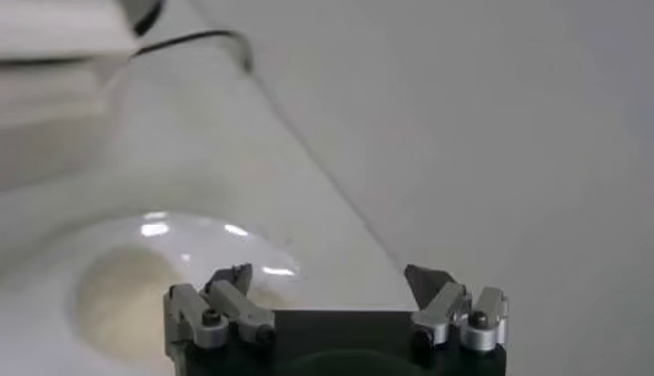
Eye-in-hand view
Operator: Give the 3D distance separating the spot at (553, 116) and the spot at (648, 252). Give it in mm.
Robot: 143
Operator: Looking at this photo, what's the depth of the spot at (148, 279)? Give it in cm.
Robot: 32.7
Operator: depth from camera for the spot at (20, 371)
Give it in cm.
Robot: 25.5
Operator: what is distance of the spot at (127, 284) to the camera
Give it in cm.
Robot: 31.6
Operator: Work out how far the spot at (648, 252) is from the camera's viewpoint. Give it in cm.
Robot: 36.3
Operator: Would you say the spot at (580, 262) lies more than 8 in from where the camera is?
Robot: yes
